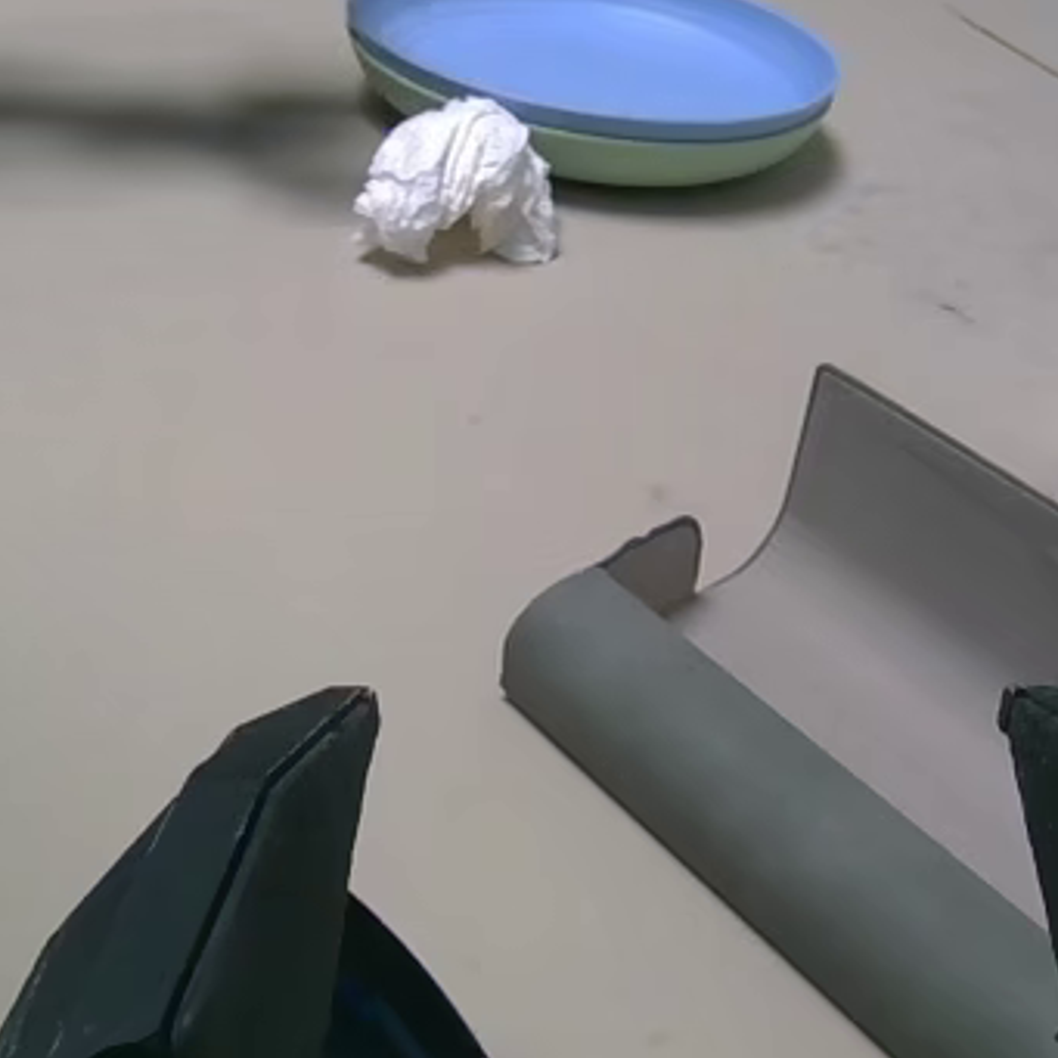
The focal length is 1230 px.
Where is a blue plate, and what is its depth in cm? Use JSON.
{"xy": [591, 48], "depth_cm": 50.9}
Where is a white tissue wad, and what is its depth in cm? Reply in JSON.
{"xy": [460, 159], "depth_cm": 36.4}
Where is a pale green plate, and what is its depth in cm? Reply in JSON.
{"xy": [597, 159], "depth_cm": 41.0}
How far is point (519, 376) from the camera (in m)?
0.33
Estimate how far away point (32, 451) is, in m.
0.27
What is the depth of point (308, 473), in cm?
28.5
